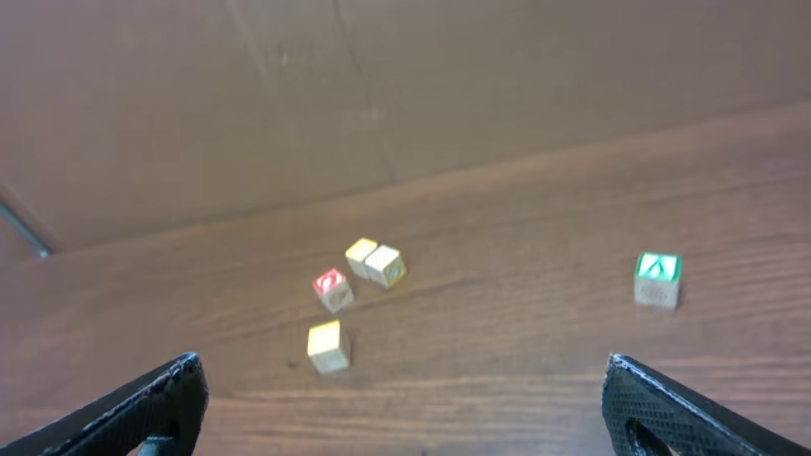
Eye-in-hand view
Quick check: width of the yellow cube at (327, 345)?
approx. 0.034 meters

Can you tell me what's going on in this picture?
A few small blocks with coloured faces sit scattered on a brown wood-grain surface, with two dark gripper fingers at the bottom edge.

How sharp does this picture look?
It looks rather soft and slightly blurry, especially on the blocks and the table.

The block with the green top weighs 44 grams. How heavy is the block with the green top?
It weighs 44 grams.

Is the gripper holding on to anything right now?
No, nothing is held between the two dark fingers.

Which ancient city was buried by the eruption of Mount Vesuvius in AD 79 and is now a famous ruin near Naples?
Pompeii

